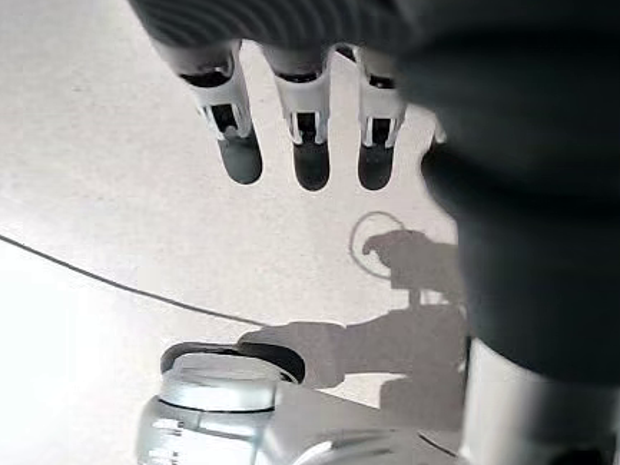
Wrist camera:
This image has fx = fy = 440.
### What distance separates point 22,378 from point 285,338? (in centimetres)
about 33.2 centimetres

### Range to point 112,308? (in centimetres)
about 57.9 centimetres

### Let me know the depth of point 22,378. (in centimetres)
about 53.3 centimetres

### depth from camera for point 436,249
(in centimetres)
about 76.5 centimetres

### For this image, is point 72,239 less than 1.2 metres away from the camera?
yes

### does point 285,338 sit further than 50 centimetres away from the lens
yes

